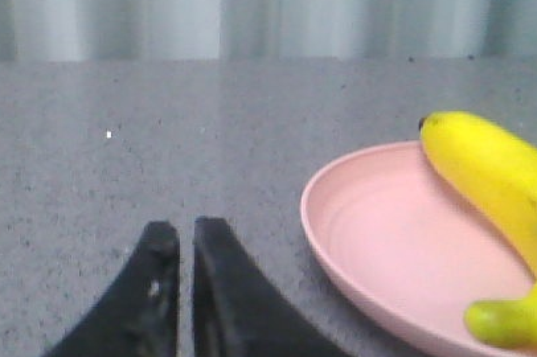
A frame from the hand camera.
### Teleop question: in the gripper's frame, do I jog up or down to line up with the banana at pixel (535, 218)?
down

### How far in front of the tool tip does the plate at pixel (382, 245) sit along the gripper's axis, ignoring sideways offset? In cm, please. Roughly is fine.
approximately 20 centimeters

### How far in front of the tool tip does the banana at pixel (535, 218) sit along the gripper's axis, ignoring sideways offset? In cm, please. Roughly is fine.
approximately 17 centimeters

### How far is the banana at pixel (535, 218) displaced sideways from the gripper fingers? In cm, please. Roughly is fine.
17 centimeters to the right

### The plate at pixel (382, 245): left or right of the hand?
right

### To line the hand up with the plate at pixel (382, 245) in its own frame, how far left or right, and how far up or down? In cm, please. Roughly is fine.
11 centimeters to the right, 12 centimeters down

